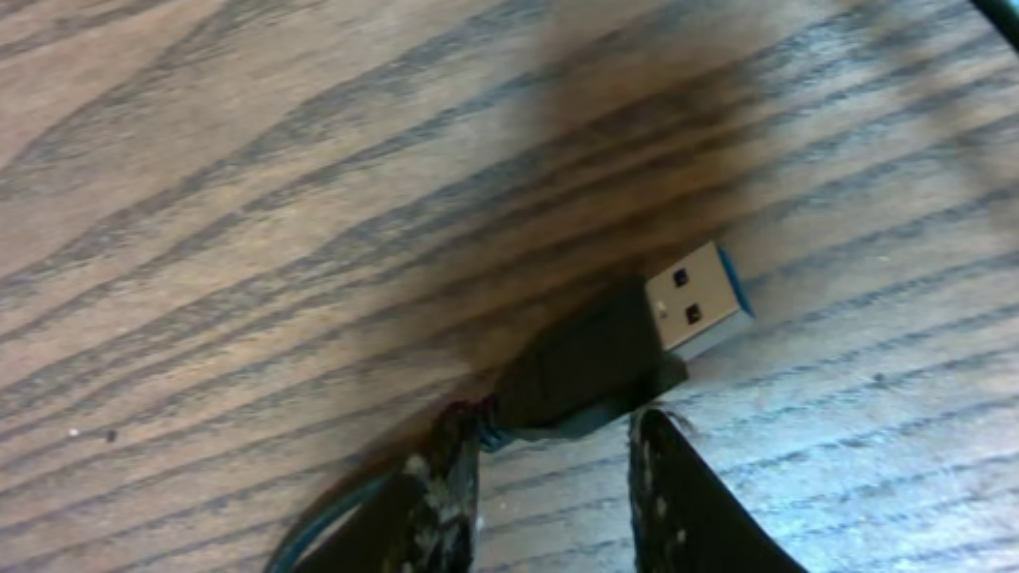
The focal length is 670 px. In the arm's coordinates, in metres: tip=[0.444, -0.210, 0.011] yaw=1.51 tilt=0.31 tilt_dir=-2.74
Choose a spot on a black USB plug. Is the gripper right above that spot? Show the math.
Black USB plug: pixel (598, 367)
Going straight down, the gripper lands at: (560, 425)
Gap right in the picture ≈ 0.005 m
Gap up in the picture ≈ 0.009 m
Picture right, in the arm's axes = (cos(yaw), sin(yaw)) = (cos(1.51), sin(1.51)) = (0.061, 0.998)
Picture up, in the arm's axes = (-sin(yaw), cos(yaw)) = (-0.998, 0.061)
Move = gap right × picture right + gap up × picture up = 0.005 × (0.061, 0.998) + 0.009 × (-0.998, 0.061) = (-0.009, 0.006) m
Goal = tip + move = (0.444, -0.210) + (-0.009, 0.006) = (0.435, -0.204) m
Length of the move = √((-0.009)² + 0.006²) = 0.011 m
Lined up (within 0.02 m)? 0.011 < 0.02, so yes
